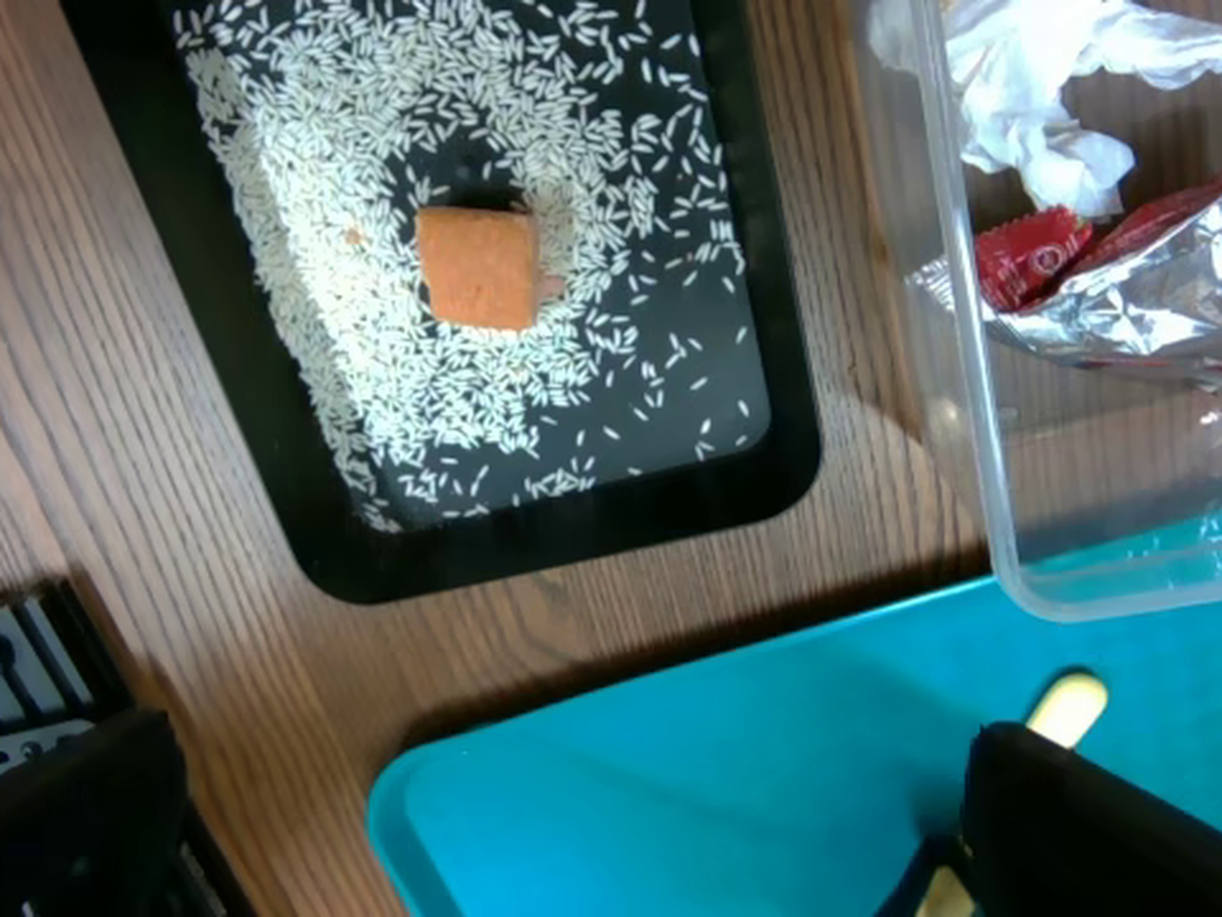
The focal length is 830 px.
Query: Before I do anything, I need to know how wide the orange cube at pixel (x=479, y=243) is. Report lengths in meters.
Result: Around 0.037 meters across.
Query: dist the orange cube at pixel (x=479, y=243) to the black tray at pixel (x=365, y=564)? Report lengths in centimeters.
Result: The distance is about 13.0 centimeters.
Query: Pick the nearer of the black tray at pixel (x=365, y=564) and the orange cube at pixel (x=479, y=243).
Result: The orange cube, I think.
